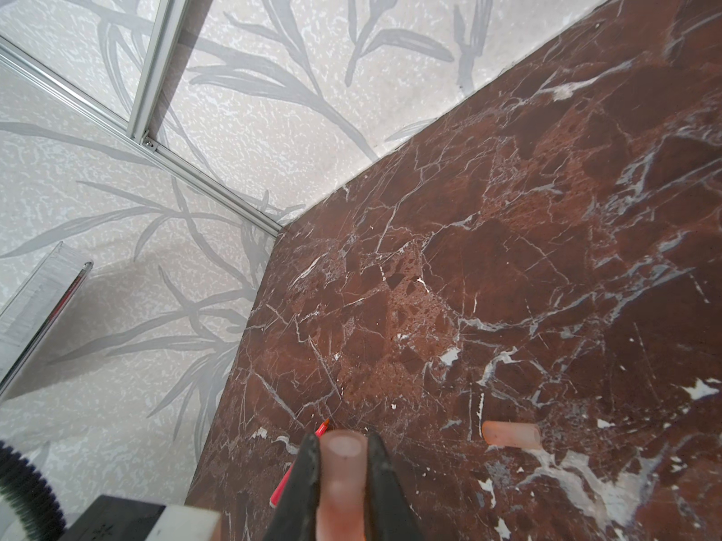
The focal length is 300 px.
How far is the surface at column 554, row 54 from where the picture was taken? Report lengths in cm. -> 38.4 cm.
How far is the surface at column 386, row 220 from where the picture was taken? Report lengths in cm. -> 48.3 cm.
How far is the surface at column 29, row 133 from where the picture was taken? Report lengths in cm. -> 55.5 cm.
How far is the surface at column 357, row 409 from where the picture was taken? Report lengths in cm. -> 35.5 cm.
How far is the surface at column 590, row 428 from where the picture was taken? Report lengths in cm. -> 20.9 cm.
